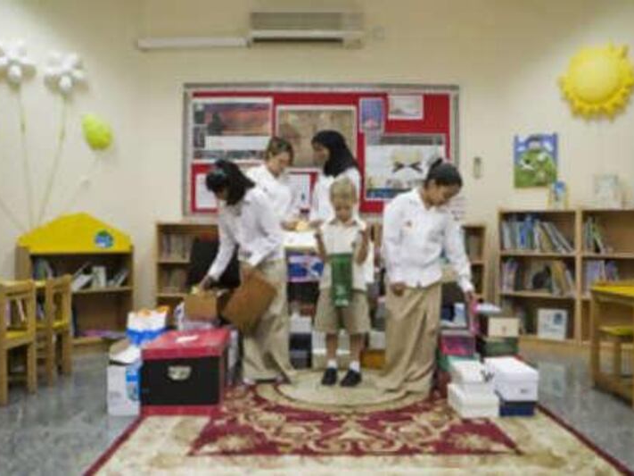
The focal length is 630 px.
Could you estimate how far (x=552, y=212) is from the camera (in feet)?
18.5

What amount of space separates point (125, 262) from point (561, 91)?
13.9ft

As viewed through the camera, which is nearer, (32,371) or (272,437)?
(272,437)

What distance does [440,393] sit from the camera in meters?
3.85

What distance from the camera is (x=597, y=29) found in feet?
18.6

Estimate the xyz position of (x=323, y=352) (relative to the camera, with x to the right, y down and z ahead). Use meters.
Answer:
(0.04, 0.80, 4.47)

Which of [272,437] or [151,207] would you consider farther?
[151,207]

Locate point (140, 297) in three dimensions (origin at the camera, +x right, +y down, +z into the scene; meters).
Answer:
(-1.67, 0.57, 5.99)

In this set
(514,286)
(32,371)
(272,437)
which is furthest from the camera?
(514,286)

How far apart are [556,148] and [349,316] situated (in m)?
2.96

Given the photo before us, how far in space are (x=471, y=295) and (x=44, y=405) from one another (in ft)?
8.44

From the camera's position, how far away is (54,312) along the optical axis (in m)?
4.65

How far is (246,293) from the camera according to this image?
384cm

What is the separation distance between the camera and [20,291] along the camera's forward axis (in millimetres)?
3871

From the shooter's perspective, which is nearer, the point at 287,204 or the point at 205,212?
the point at 287,204

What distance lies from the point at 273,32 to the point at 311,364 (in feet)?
10.4

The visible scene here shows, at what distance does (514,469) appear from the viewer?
8.54ft

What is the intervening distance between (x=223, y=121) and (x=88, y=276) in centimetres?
189

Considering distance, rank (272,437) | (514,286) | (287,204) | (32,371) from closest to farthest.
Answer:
(272,437)
(32,371)
(287,204)
(514,286)

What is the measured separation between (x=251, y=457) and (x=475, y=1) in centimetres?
495

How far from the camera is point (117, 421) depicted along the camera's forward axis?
333cm

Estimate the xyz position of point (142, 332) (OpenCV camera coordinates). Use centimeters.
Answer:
(-112, 61, 405)

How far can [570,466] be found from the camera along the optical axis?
2.65m
